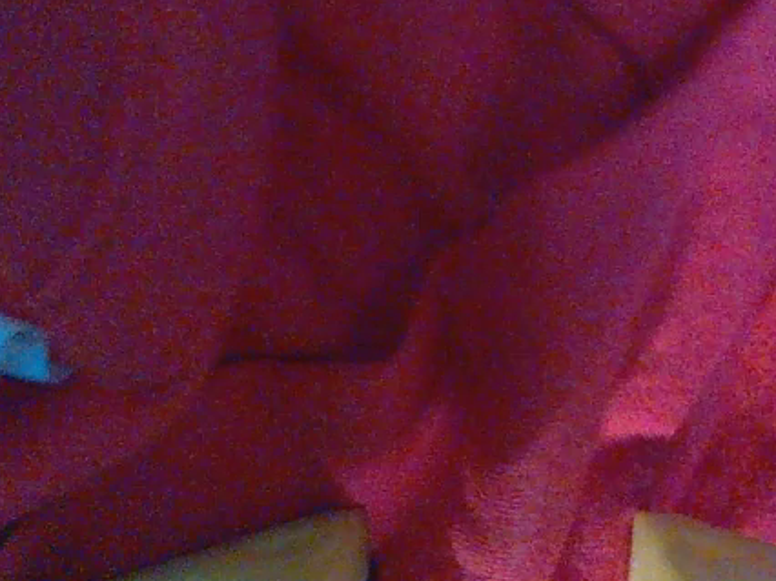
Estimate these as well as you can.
The side of the gripper that the bright red soft cloth t-shirt @ [627, 179] is on is the right.
Projected onto the approach axis, the distance from the fingertips to the bright red soft cloth t-shirt @ [627, 179] comes to 15 mm.
